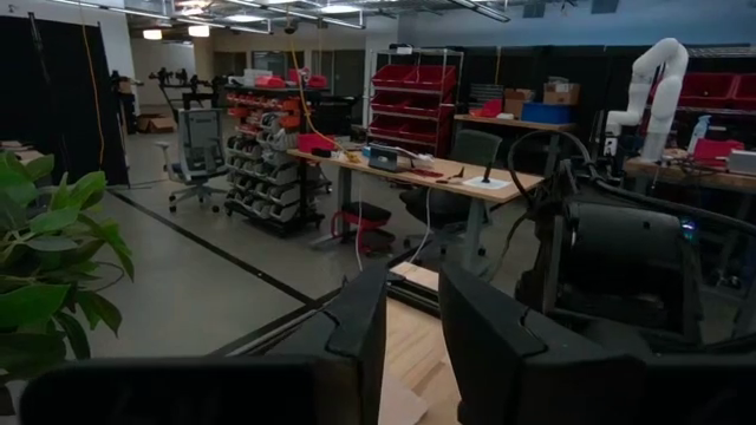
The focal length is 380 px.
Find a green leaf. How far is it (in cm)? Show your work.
Position in the image: (30, 305)
Opposite edges: (30, 286), (36, 320)
Size in pixels = √((36 - 30)² + (320 - 286)²) = 35 px
Physical size ≈ 2.1 cm
Depth = focal length × physical size / size in pixels = 380 × 2.1 / 35 = 22.8 cm
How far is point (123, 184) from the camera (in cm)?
380.4
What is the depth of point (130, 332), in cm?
203.0
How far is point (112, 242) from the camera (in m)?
0.320
